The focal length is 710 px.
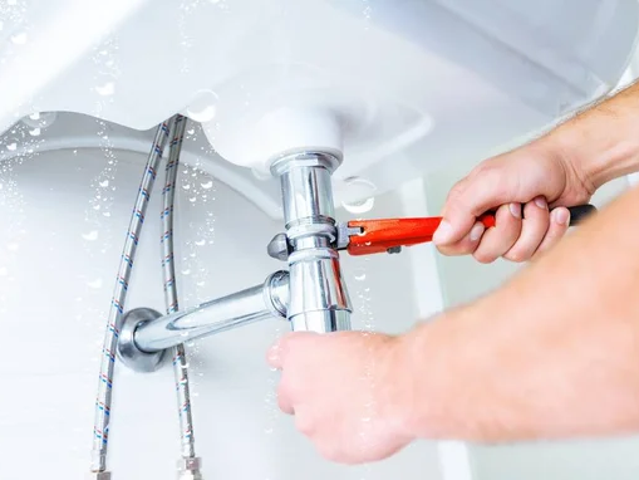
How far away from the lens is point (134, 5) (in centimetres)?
33

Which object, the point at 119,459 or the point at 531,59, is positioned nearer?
the point at 531,59

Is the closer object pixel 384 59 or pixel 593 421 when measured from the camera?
pixel 593 421

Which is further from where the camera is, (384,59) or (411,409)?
(384,59)

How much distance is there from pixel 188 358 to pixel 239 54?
0.96ft

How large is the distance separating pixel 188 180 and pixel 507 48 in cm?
30

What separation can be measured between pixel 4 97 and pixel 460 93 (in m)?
0.27

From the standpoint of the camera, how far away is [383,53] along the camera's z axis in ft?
1.26

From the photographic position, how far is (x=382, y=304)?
686mm

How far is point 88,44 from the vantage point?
0.36 meters

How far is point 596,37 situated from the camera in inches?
17.3

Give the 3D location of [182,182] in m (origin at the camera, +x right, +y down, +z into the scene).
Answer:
(-0.12, -0.05, 0.61)

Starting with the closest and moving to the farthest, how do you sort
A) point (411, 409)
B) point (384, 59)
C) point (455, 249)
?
point (411, 409) < point (384, 59) < point (455, 249)

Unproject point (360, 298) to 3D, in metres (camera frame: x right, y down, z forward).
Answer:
(0.04, 0.06, 0.67)

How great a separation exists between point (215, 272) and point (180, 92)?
0.24 m

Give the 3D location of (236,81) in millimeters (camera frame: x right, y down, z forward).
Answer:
(-46, -88, 395)

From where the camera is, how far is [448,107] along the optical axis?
45 cm

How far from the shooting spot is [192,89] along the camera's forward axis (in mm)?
394

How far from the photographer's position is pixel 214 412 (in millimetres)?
582

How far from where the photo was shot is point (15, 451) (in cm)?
48

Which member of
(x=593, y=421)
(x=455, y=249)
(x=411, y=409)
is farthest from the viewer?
(x=455, y=249)

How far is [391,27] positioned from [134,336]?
305mm

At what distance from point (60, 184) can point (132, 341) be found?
130mm
